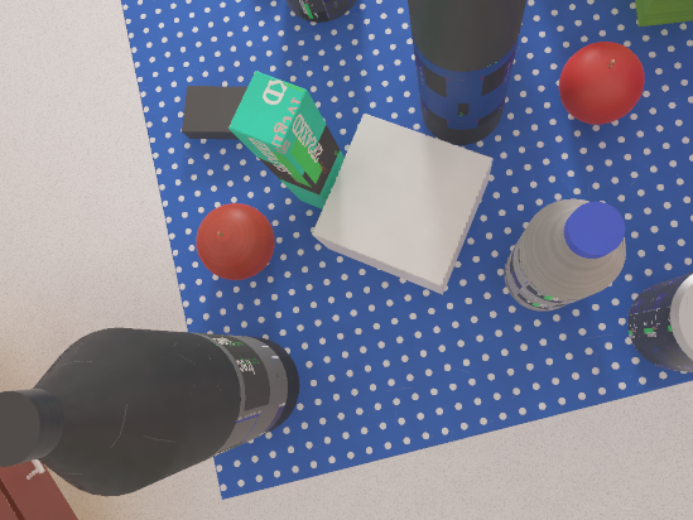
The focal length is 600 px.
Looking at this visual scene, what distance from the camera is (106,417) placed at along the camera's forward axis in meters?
0.28

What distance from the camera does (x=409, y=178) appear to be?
1.584 ft

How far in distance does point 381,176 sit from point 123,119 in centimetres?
124.0

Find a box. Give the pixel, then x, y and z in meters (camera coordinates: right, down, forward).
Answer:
(403, 202), at (0.046, -0.046, 0.481)

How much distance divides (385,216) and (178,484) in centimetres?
111.9

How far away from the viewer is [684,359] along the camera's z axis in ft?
1.34

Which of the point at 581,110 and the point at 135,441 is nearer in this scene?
the point at 135,441

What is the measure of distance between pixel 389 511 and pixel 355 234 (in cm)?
98.0

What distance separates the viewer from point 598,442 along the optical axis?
4.046ft

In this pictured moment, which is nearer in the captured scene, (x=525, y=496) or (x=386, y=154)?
(x=386, y=154)

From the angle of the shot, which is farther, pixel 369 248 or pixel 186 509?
pixel 186 509

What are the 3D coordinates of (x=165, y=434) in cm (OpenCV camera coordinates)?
(-9.1, 8.8, 30.9)

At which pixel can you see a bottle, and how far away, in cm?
[566,254], 35.1 cm

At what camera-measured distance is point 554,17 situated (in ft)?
1.82

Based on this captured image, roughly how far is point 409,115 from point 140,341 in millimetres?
347

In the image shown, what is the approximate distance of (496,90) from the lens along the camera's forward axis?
455 millimetres

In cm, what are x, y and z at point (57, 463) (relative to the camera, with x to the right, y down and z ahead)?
(-13.2, 9.3, 27.9)

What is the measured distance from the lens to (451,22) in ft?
1.18

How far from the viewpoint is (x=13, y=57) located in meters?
1.62
